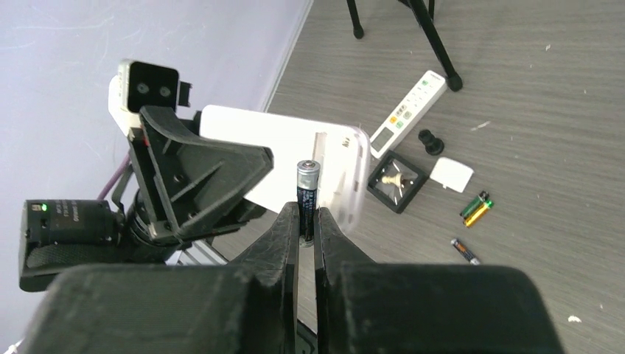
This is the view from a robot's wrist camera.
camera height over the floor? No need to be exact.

It's 44 centimetres up.

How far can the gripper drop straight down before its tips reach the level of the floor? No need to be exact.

The drop is 33 centimetres.

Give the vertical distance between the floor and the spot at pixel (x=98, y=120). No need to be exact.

It's 26 centimetres up.

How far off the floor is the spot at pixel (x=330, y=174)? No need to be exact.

It's 32 centimetres up.

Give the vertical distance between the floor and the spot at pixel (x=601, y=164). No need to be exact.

It's 0 centimetres up.

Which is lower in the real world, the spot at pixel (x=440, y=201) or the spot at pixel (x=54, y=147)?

It's the spot at pixel (x=440, y=201).

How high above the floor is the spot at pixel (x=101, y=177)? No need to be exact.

Its height is 23 centimetres.

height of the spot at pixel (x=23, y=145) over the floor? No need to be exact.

Its height is 34 centimetres.

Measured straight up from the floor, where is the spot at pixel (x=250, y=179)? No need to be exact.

Its height is 32 centimetres.

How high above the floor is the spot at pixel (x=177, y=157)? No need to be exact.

Its height is 33 centimetres.

